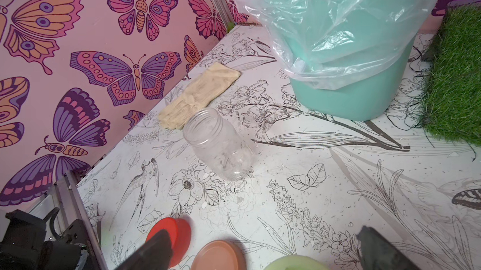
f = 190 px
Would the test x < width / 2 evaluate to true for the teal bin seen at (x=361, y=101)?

no

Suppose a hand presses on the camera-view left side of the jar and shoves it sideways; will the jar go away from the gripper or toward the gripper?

toward the gripper

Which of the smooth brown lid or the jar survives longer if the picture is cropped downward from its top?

the smooth brown lid

